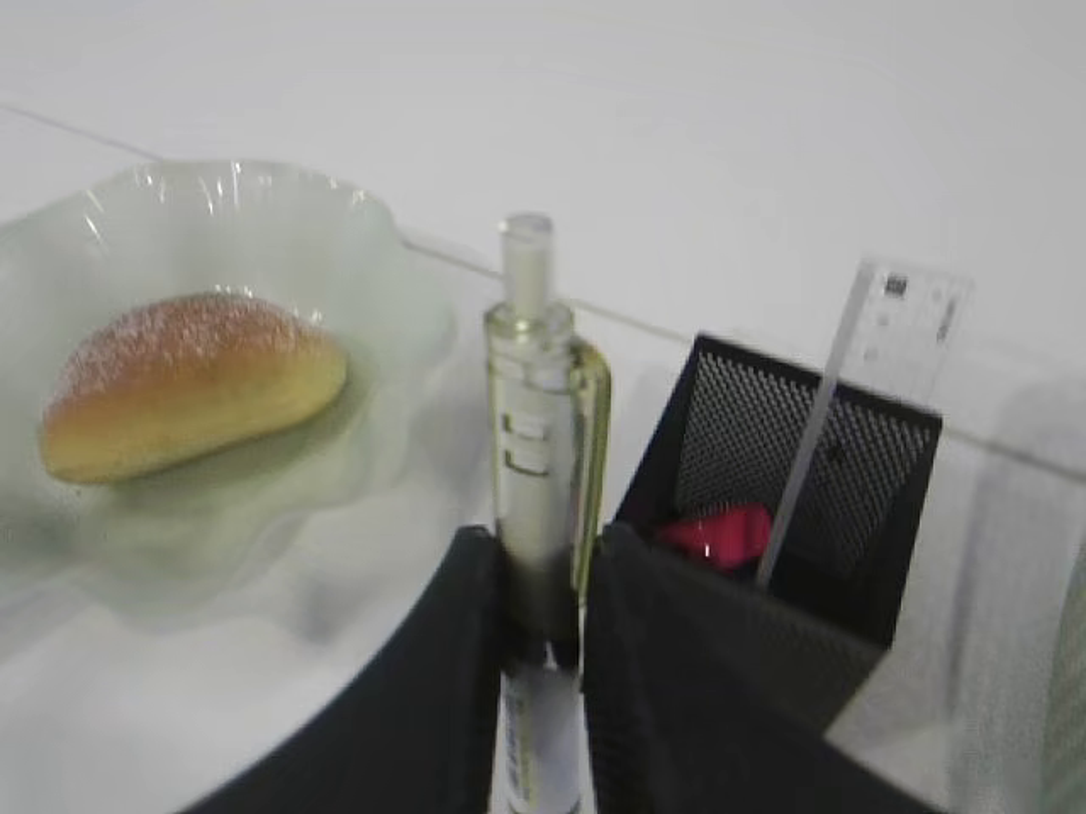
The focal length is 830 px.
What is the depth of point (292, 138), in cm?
49.3
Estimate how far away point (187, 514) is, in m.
0.337
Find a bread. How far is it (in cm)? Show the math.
Position in the image: (197, 373)
Opposite edges: (159, 303), (208, 451)
Size in the image = sqrt((208 - 159)**2 + (451 - 303)**2) = 156 px
Physical size ~ 6.0 cm
Depth = focal length * physical size / size in the image = 830 * 6.0 / 156 = 31.9 cm
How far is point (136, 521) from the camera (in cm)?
33.5
